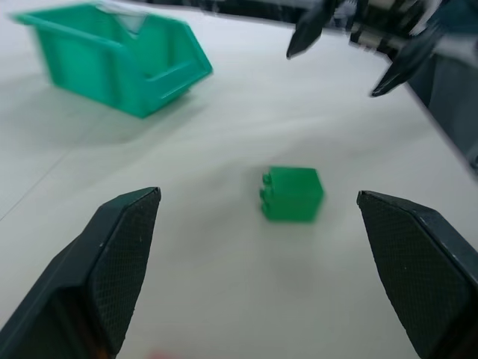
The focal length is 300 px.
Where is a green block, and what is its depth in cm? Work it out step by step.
Position in the image: (291, 194)
Edge pixels: (260, 193), (323, 195)
Span in the image = sqrt((323 - 260)^2 + (195 - 193)^2) = 63 px
Real span ≈ 4.7 cm
Depth = focal length * real span / span in the image = 300 * 4.7 / 63 = 22.4 cm
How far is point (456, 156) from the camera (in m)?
0.350
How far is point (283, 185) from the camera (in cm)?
21.1
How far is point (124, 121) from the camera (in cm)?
32.7
